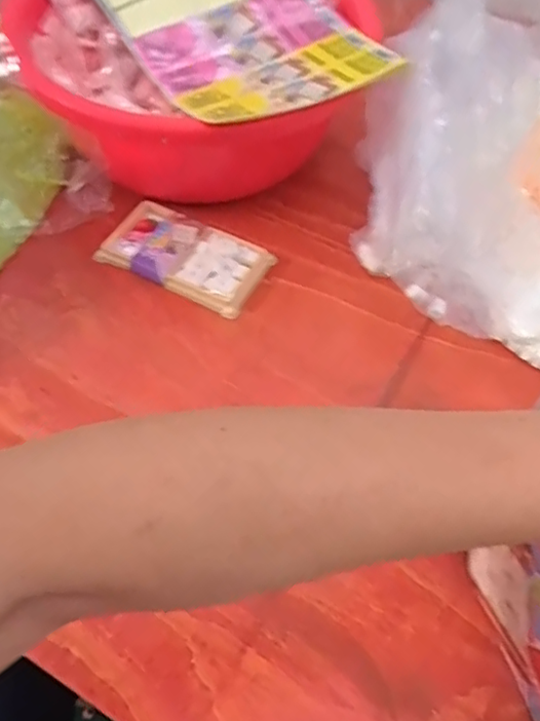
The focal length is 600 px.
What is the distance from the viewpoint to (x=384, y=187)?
0.484m

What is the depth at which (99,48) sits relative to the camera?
560 millimetres

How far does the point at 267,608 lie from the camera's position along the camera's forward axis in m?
0.369

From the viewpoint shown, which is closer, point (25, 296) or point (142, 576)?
point (142, 576)

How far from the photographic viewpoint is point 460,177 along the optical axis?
0.447 meters

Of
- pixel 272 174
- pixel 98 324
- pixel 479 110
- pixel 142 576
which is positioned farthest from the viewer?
pixel 272 174

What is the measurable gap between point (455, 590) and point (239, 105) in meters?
0.380

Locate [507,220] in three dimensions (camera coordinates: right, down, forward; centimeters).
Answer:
(18.7, -11.0, 48.4)

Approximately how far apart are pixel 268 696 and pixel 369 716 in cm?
6.0

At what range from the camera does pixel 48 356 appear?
463 millimetres

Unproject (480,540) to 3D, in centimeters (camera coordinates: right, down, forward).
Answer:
(7.4, 6.4, 20.8)

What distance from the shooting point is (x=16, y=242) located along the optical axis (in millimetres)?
525

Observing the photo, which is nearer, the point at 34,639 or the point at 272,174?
the point at 34,639

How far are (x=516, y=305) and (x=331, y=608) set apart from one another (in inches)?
11.28

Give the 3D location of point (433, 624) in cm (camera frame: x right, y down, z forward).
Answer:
(10.4, 16.8, 37.2)

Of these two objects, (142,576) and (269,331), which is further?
(269,331)

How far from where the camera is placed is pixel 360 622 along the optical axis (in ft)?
1.221

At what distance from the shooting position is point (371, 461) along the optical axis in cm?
18.8

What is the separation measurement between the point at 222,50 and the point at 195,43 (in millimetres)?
25

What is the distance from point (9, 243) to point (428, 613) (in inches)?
17.49

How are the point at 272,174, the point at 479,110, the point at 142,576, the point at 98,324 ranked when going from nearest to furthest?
1. the point at 142,576
2. the point at 479,110
3. the point at 98,324
4. the point at 272,174

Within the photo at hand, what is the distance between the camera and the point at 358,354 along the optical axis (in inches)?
19.09

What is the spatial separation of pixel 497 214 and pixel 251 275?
20.1cm
